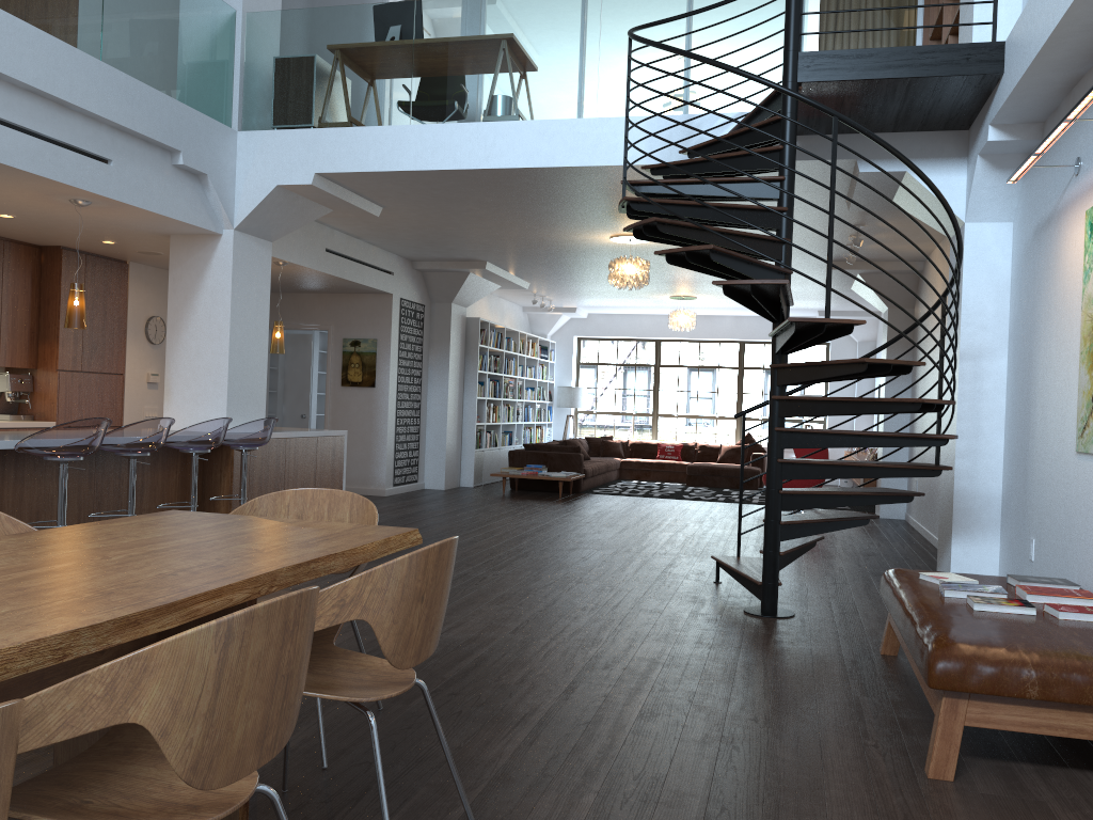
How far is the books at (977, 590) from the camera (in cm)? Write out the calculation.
Edge pixels: (939, 589), (1005, 589)
Actual size: about 28.1 cm
Size in pixels = 1005 - 939 = 66 px
Focal length: about 950 px
Depth = focal length * actual size / size in pixels = 950 * 28.1 / 66 = 404.5 cm
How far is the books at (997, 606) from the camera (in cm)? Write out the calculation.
Edge pixels: (966, 602), (1035, 607)
Actual size: about 27.4 cm
Size in pixels = sqrt((1035 - 966)^2 + (607 - 602)^2) = 69 px
Depth = focal length * actual size / size in pixels = 950 * 27.4 / 69 = 377.2 cm
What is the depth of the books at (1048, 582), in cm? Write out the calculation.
Edge pixels: (1006, 582), (1077, 583)
Actual size: about 32.0 cm
Size in pixels = sqrt((1077 - 1006)^2 + (583 - 582)^2) = 71 px
Depth = focal length * actual size / size in pixels = 950 * 32.0 / 71 = 428.2 cm
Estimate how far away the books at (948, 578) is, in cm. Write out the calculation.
Edge pixels: (919, 578), (973, 578)
Actual size: about 24.8 cm
Size in pixels = 973 - 919 = 54 px
Depth = focal length * actual size / size in pixels = 950 * 24.8 / 54 = 436.3 cm
